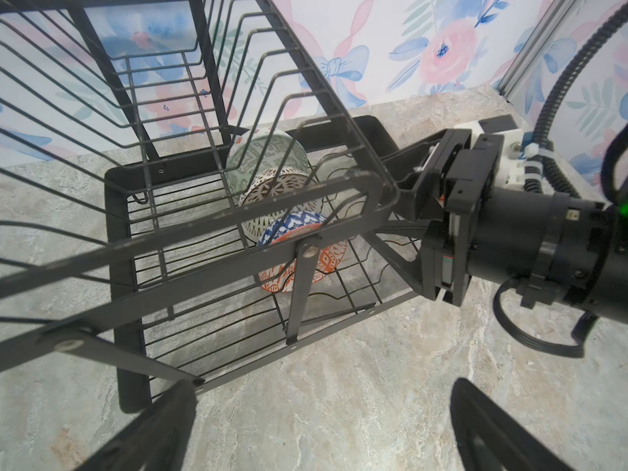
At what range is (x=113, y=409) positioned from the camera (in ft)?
0.935

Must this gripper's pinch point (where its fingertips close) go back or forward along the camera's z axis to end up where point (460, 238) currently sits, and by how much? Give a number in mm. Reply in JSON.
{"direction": "forward", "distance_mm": 54}

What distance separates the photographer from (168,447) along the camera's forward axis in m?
0.078

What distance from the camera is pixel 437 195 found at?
16.4 cm

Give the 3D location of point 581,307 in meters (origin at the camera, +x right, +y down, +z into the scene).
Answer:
(0.145, 0.036, 0.136)

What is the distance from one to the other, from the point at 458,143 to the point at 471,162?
0.023 metres

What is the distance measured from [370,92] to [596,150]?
1.690 ft

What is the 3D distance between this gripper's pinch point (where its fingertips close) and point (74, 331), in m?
0.093

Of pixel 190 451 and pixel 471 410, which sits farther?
pixel 190 451

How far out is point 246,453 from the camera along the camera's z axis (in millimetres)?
275

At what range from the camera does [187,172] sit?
394 mm

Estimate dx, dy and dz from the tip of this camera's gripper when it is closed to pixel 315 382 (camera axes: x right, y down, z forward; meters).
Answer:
(-0.001, 0.111, 0.219)

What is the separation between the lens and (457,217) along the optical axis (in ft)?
0.464

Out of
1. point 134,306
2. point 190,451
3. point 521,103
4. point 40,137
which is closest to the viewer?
point 134,306

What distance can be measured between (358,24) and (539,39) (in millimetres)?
471

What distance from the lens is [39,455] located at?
0.263m

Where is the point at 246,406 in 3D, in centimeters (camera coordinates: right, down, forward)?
(-7.5, 18.0, 29.5)

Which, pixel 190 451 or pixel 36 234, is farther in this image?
pixel 36 234

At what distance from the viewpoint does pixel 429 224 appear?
171 millimetres

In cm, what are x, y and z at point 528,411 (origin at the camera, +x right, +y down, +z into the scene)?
(26.9, 20.6, 31.3)

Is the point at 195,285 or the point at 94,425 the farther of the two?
the point at 94,425

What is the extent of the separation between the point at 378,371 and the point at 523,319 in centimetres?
23.5

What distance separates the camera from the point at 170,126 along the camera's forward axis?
0.483 m

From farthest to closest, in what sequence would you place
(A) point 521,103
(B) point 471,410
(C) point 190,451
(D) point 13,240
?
(A) point 521,103
(D) point 13,240
(C) point 190,451
(B) point 471,410

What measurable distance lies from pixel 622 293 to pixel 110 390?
1.412 feet

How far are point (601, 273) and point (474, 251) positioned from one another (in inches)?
2.17

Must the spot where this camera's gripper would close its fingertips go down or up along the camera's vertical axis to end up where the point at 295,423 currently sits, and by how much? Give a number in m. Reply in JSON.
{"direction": "down", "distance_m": 0.144}
